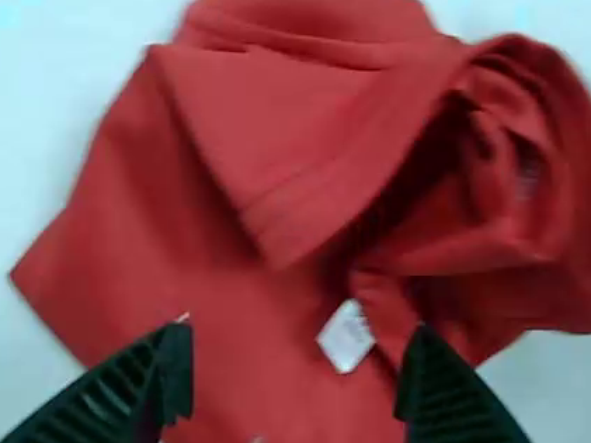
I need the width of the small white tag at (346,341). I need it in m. Around 0.017m, I'd say.
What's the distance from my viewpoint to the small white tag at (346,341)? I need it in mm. 215mm, roughly.
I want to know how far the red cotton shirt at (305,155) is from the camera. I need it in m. The red cotton shirt at (305,155) sits about 0.202m away.
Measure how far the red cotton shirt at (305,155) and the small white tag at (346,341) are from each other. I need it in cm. Approximately 6.4cm.
